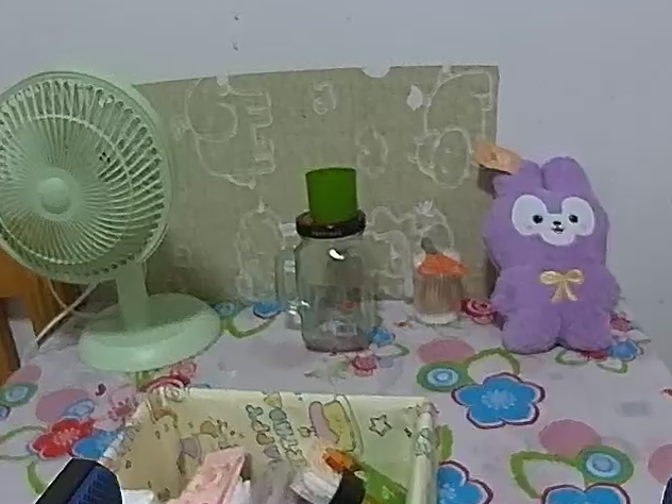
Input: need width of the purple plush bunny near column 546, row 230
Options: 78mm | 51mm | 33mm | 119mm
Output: 119mm
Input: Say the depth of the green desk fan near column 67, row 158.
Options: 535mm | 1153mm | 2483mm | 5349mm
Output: 535mm
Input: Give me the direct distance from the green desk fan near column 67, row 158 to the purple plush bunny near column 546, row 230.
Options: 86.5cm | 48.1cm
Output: 48.1cm
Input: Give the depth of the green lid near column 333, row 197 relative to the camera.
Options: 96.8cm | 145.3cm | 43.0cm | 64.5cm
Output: 64.5cm
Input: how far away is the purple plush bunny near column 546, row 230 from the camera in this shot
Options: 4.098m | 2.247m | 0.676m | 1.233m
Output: 0.676m
